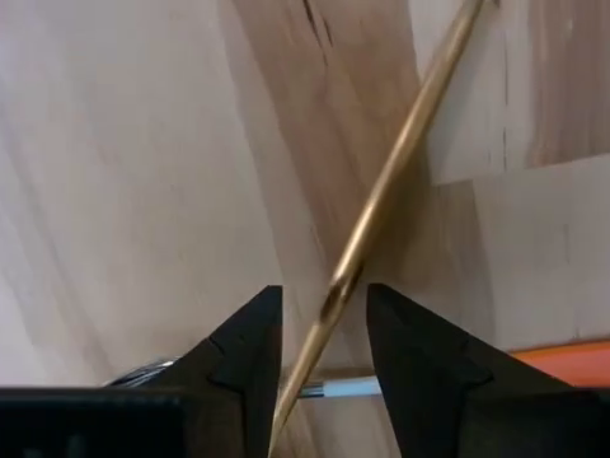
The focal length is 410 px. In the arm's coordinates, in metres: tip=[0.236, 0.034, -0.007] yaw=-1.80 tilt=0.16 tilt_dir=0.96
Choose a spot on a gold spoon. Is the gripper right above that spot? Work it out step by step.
Gold spoon: pixel (393, 172)
Where the gripper would land: (331, 295)
Error right in the picture ≈ 0.014 m
Error up in the picture ≈ 0.035 m
Picture right, in the arm's axes = (cos(yaw), sin(yaw)) = (cos(-1.80), sin(-1.80)) = (-0.227, -0.974)
Picture up, in the arm's axes = (-sin(yaw), cos(yaw)) = (0.974, -0.227)
Move = error right * picture right + error up * picture up = 0.014 * (-0.227, -0.974) + 0.035 * (0.974, -0.227) = (0.031, -0.022) m
Goal = tip + move = (0.236, 0.034) + (0.031, -0.022) = (0.267, 0.012) m
Distance to move = sqrt(0.031^2 + (-0.022)^2) = 0.038 m
Lined up (within 0.02 m)? 0.038 >= 0.02, so no
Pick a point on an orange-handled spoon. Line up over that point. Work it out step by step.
Orange-handled spoon: pixel (595, 363)
Where the gripper would land: (331, 295)
Error right in the picture ≈ 0.072 m
Error up in the picture ≈ -0.016 m
Picture right, in the arm's axes = (cos(yaw), sin(yaw)) = (cos(-1.80), sin(-1.80)) = (-0.227, -0.974)
Picture up, in the arm's axes = (-sin(yaw), cos(yaw)) = (0.974, -0.227)
Move = error right * picture right + error up * picture up = 0.072 * (-0.227, -0.974) + (-0.016) * (0.974, -0.227) = (-0.032, -0.066) m
Goal = tip + move = (0.236, 0.034) + (-0.032, -0.066) = (0.204, -0.032) m
Distance to move = sqrt((-0.032)^2 + (-0.066)^2) = 0.073 m
Already lined up (within 0.02 m)? 0.073 >= 0.02, so no
